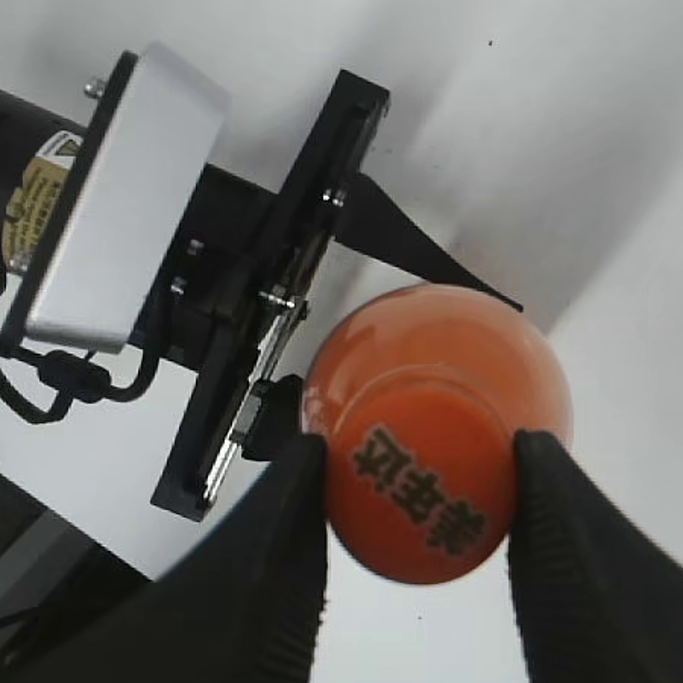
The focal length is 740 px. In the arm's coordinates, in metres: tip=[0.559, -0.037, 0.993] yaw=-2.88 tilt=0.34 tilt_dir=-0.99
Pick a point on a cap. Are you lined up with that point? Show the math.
Cap: at (422, 480)
Spot straight below the gripper: (423, 493)
Offset right in the picture ~ 0.002 m
Offset up in the picture ~ 0.006 m
Picture right, in the arm's axes = (cos(yaw), sin(yaw)) = (cos(-2.88), sin(-2.88)) = (-0.966, -0.259)
Picture up, in the arm's axes = (-sin(yaw), cos(yaw)) = (0.259, -0.966)
Move = offset right * picture right + offset up * picture up = 0.002 * (-0.966, -0.259) + 0.006 * (0.259, -0.966) = (0.000, -0.006) m
Target = tip + move = (0.559, -0.037) + (0.000, -0.006) = (0.559, -0.043) m
Length of the move = sqrt(0.000**2 + (-0.006)**2) = 0.006 m
Lined up (within 0.02 m)? 0.006 < 0.02, so yes
